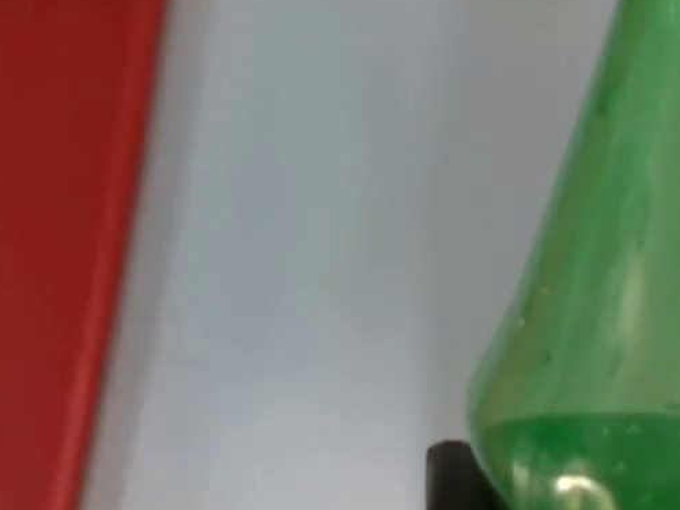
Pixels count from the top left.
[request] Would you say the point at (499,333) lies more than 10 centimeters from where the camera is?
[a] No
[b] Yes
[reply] b
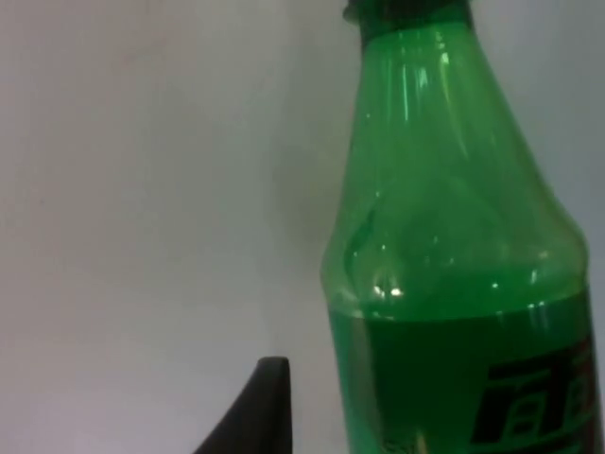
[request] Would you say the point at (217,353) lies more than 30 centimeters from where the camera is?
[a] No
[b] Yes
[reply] a
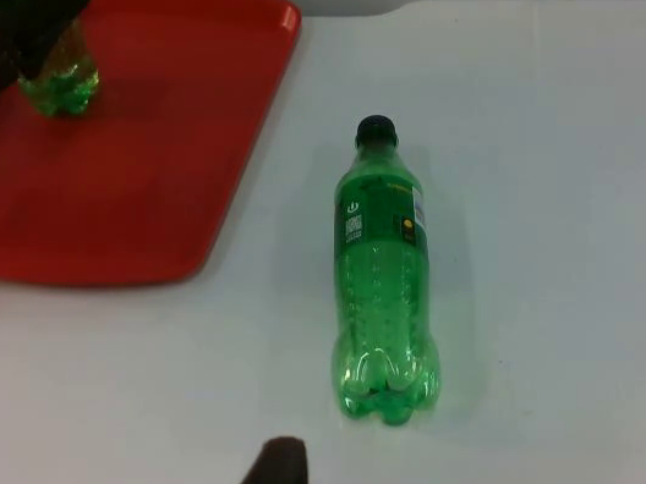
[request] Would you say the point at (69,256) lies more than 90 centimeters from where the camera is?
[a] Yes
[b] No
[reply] b
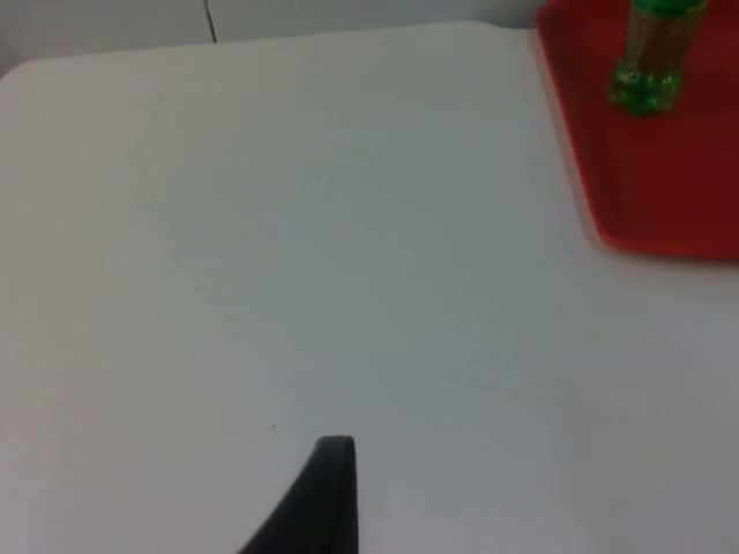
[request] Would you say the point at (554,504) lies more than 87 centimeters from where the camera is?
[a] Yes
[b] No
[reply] b
